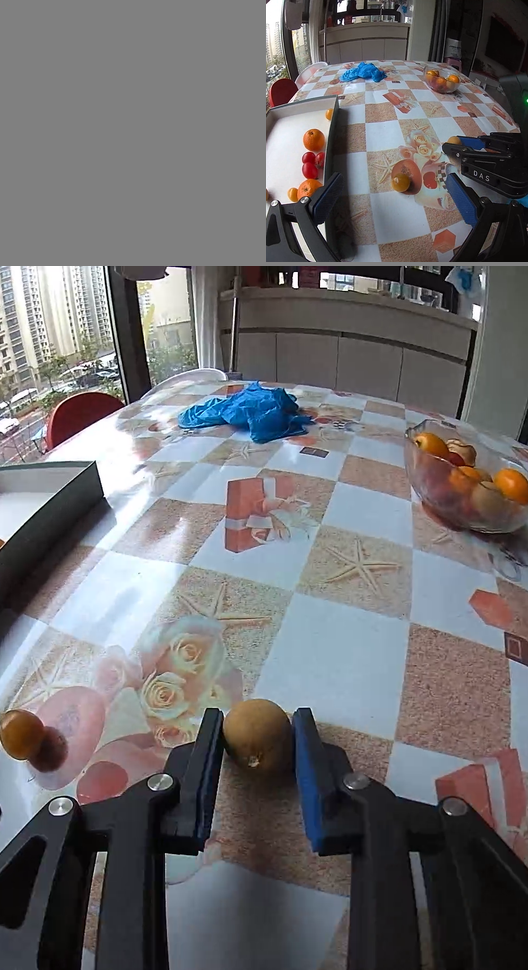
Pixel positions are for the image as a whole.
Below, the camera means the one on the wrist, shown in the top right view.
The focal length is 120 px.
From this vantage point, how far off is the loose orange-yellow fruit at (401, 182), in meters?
0.138 m

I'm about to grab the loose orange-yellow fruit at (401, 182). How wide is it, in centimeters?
2.3 cm

